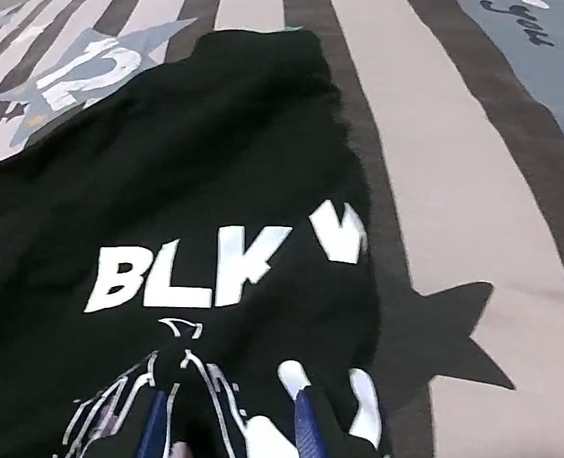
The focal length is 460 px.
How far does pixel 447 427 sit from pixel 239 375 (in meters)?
0.07

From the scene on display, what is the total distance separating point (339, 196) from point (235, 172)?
0.05 metres

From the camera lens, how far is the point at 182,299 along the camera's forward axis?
0.16m

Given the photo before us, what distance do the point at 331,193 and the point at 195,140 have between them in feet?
0.23

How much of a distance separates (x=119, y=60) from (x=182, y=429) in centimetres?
34.1

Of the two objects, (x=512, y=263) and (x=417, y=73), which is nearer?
(x=512, y=263)

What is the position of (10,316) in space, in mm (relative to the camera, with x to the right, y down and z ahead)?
(-114, 35, 169)

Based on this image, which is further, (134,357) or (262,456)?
(134,357)

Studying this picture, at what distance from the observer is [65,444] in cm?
13.3

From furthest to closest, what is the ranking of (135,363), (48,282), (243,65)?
(243,65) → (48,282) → (135,363)

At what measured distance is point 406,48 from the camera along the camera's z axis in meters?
0.29

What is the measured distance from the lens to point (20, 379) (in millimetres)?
154

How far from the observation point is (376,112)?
0.24 meters

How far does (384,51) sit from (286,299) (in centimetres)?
20.7

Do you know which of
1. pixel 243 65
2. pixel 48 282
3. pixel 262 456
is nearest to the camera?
pixel 262 456

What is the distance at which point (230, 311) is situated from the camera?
0.15 meters

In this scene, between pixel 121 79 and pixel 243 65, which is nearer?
pixel 243 65

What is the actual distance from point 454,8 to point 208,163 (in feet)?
0.86

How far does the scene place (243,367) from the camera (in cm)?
14.5

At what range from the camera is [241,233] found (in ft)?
0.59

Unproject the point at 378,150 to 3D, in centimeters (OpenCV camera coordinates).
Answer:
(4.7, -3.9, 22.2)

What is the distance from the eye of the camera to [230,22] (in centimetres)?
37.3

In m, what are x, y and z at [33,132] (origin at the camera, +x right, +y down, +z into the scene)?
(-0.192, -0.081, 0.322)
